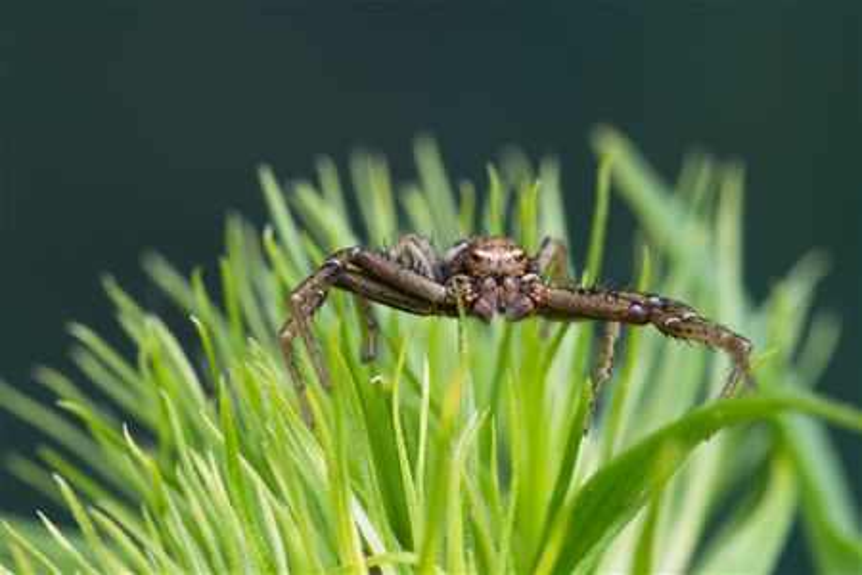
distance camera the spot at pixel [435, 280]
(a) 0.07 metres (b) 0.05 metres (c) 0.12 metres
(a) 0.07 metres
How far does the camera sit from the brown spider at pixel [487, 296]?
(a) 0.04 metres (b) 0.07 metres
(b) 0.07 metres
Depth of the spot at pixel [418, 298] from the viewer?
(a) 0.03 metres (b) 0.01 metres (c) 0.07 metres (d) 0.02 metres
(c) 0.07 metres
